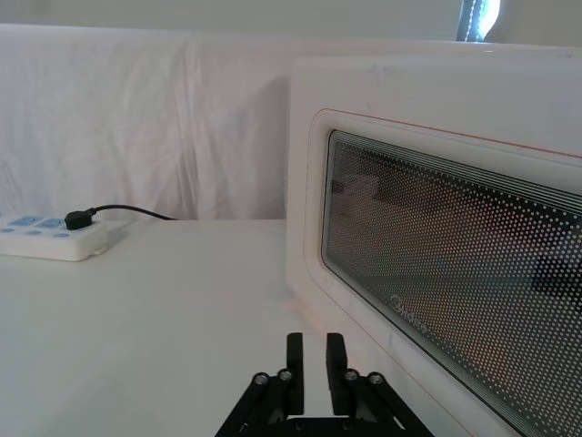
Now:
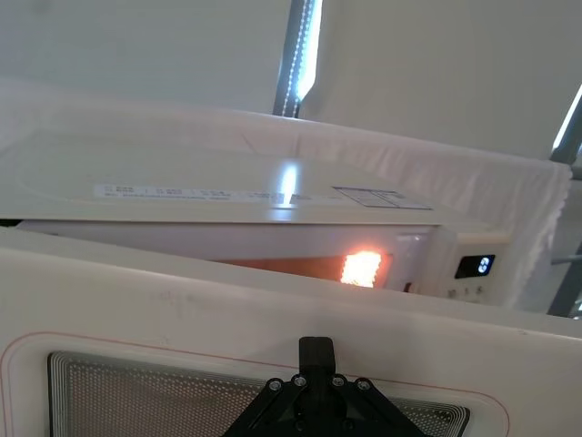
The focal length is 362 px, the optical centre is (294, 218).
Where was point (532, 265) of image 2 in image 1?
out of view
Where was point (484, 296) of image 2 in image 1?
out of view
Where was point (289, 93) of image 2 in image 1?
[470, 28]
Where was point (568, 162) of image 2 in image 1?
out of view
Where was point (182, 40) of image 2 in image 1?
out of view
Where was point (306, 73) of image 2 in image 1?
[490, 8]
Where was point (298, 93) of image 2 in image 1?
[479, 28]
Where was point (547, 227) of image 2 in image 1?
out of view
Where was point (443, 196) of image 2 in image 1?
out of view
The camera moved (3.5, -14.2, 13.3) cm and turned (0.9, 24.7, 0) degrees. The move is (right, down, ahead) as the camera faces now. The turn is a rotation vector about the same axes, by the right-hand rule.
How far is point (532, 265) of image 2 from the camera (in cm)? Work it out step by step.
In image 1: out of view, so can't triangulate
Depth by eye: about 120.7 cm
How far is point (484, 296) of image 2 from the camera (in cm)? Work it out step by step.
In image 1: out of view, so can't triangulate
Depth by eye: about 36.8 cm
